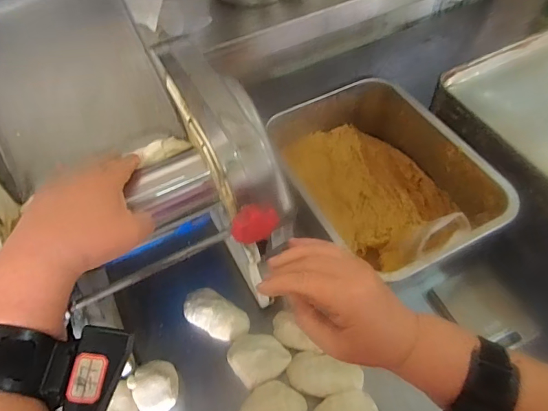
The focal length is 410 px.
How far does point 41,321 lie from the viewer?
0.257 metres

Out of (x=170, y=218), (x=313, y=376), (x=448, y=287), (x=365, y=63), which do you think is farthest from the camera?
(x=365, y=63)

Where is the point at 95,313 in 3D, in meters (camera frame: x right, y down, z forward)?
(-0.230, 0.140, 0.523)

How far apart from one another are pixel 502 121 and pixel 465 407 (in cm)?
50.6

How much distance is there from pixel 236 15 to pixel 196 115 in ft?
1.187

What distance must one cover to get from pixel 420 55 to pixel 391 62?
72mm

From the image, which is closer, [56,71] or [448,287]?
[56,71]

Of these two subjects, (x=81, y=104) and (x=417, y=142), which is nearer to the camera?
(x=81, y=104)

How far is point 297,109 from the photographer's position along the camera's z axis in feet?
2.338

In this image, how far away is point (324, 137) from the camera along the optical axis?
29.22 inches

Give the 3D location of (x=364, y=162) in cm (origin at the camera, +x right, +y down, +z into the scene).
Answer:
(16.5, -7.8, 73.8)

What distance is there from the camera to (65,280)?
275 millimetres

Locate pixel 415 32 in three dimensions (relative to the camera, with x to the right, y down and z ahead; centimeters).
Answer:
(41.2, -50.3, 118.3)

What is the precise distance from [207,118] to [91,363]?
0.227 metres

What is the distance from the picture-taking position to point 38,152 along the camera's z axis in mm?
422

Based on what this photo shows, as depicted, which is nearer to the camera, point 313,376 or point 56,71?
point 56,71

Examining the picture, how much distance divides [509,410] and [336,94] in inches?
21.65

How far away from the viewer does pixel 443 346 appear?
323 millimetres

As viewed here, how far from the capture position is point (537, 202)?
1.948 ft

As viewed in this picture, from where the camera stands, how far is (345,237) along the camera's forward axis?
24.98 inches

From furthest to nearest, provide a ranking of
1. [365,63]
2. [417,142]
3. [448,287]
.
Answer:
[365,63] > [417,142] > [448,287]

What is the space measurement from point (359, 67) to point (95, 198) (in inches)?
33.96

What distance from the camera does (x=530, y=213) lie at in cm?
61.2
